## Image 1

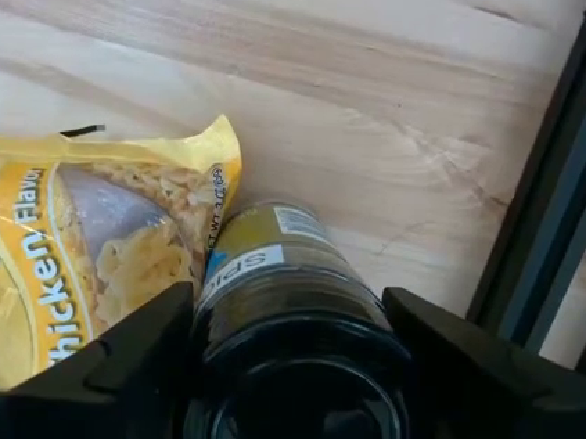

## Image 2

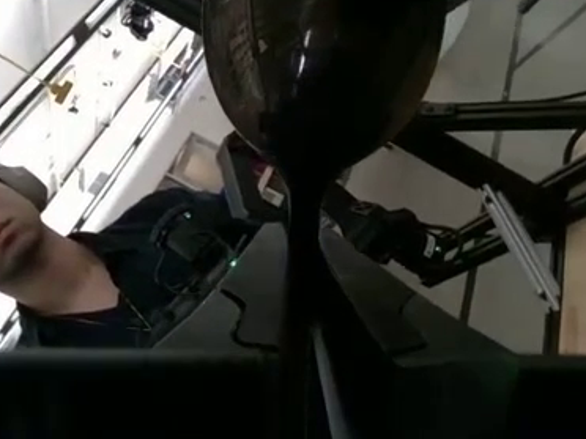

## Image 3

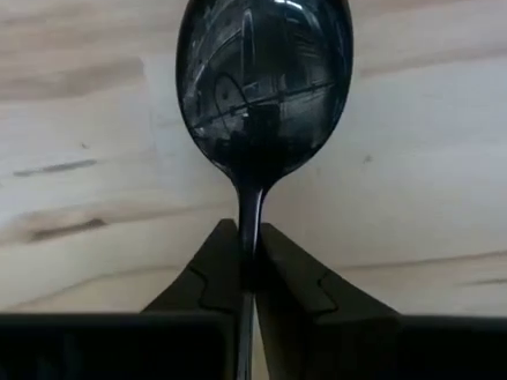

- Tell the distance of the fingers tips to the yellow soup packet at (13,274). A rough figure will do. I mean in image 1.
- It measures 3 inches.
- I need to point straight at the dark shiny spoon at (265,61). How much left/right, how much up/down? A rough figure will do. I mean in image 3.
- Slide 0 inches right and 2 inches up.
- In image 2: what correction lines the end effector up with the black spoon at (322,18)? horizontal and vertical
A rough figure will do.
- Move the gripper 0 inches right and 2 inches up.
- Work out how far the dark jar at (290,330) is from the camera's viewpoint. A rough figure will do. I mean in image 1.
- 3 inches.
